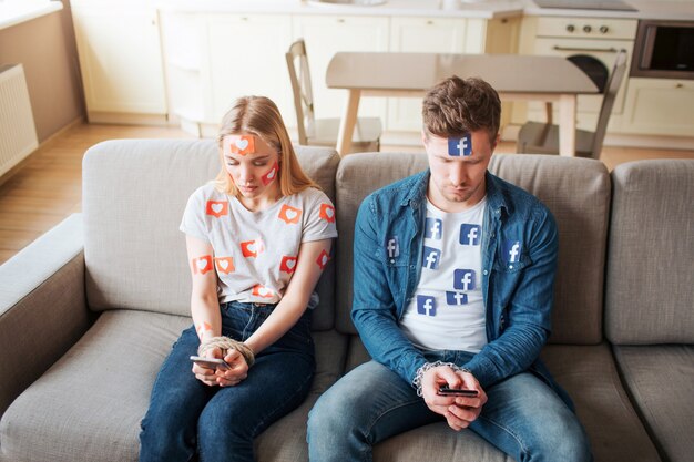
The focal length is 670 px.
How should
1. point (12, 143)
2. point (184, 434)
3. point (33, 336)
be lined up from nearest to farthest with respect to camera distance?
point (184, 434) → point (33, 336) → point (12, 143)

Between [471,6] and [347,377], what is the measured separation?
3354mm

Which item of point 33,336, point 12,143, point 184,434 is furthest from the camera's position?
point 12,143

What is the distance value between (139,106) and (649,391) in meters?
4.11

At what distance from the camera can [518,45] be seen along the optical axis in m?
4.44

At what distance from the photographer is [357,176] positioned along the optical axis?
71.6 inches

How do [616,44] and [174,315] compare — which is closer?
[174,315]

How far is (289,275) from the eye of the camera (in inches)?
67.7

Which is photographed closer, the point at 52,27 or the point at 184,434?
the point at 184,434

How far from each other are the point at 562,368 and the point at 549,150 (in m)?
1.69

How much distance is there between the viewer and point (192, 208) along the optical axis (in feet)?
5.70

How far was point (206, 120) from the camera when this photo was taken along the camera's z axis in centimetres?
464

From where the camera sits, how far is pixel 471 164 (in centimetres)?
151

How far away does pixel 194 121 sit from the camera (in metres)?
4.68

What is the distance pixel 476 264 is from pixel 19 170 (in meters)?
3.41

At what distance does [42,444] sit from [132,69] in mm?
3690

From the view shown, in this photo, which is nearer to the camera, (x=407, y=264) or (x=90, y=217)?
(x=407, y=264)

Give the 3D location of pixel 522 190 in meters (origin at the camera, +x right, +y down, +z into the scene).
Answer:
(0.43, -0.10, 1.65)

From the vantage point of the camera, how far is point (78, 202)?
146 inches

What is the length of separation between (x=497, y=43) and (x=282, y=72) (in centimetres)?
142

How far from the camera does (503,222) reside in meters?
1.60

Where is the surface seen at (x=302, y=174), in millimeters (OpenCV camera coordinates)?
(-117, -147, 1750)

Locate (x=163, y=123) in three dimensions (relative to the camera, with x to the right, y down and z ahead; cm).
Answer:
(-134, -79, 492)
